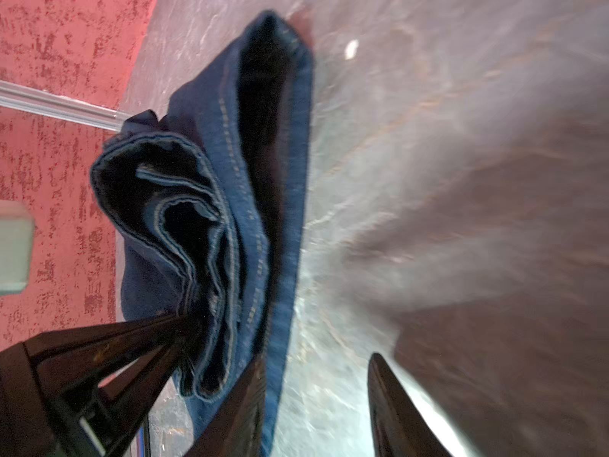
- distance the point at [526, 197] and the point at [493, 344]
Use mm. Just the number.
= 43
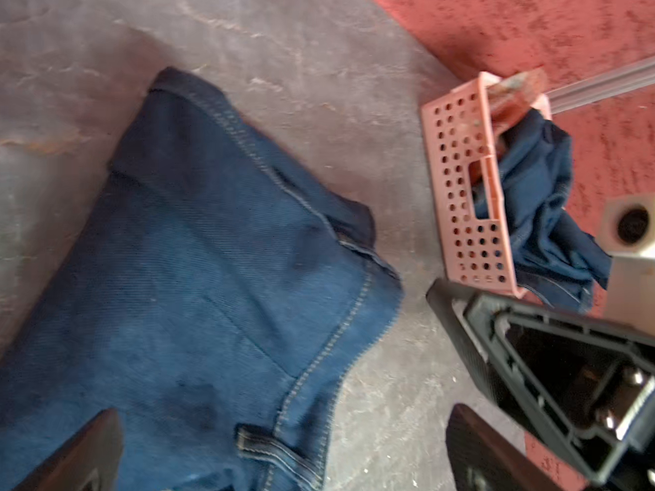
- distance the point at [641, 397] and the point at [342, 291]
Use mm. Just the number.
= 141
